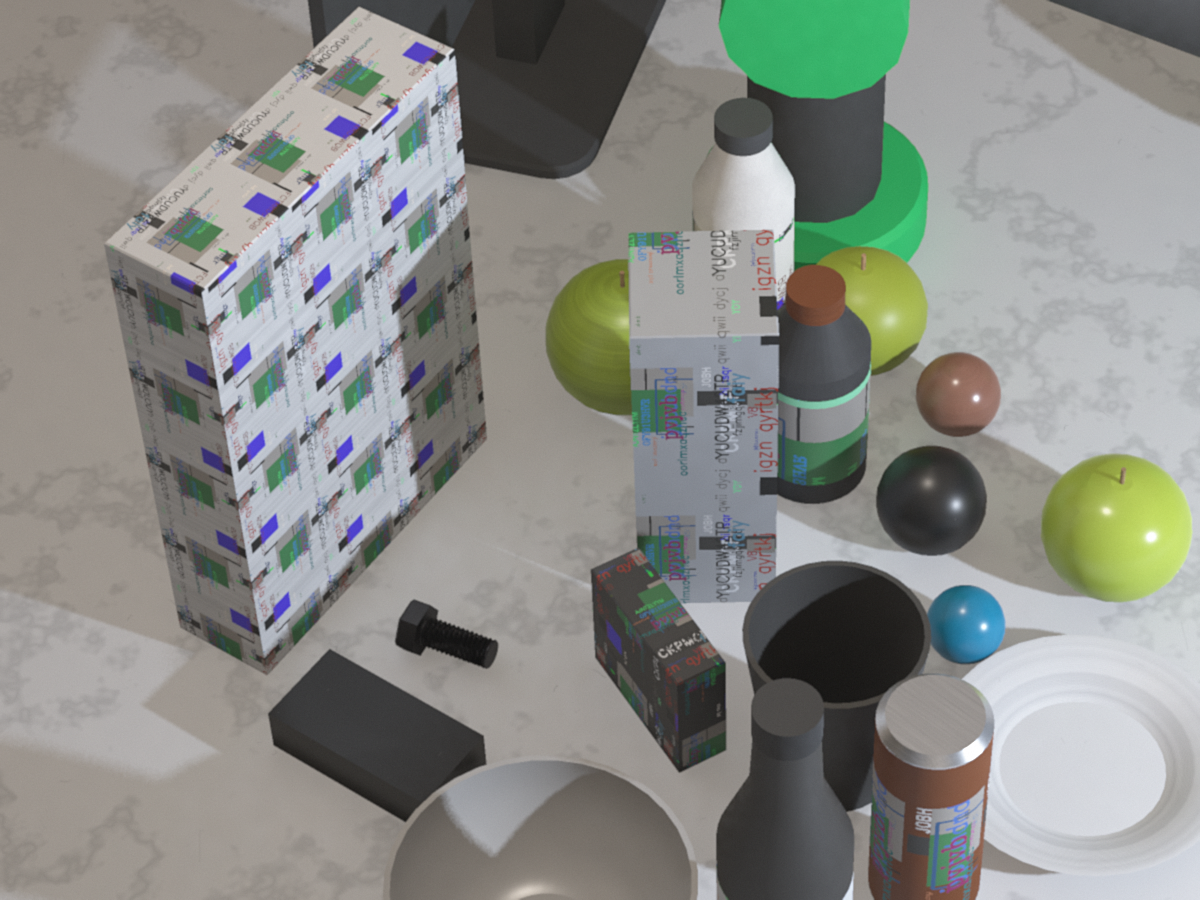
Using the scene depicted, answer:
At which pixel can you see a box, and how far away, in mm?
[659, 659], 1626 mm

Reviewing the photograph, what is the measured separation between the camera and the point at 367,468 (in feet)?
5.626

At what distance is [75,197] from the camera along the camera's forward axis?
195.1 centimetres

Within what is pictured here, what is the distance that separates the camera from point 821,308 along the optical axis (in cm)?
169.1

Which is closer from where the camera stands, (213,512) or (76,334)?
(213,512)

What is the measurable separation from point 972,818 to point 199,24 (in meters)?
0.772

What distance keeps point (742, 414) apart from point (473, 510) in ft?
0.691

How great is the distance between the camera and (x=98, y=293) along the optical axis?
1900 mm

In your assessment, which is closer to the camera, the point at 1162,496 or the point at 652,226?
the point at 1162,496

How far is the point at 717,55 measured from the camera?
2.014 meters

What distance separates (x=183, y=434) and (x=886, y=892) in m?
0.394

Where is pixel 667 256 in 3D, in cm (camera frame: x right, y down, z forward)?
(3.2, -9.2, 162.5)

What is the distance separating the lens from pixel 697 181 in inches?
69.79

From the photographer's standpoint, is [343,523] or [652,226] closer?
[343,523]

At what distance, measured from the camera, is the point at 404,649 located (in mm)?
1720

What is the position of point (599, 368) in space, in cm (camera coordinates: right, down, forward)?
(0.0, -4.2, 177.6)

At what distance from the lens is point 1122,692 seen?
1684 millimetres

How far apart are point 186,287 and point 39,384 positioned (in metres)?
0.364
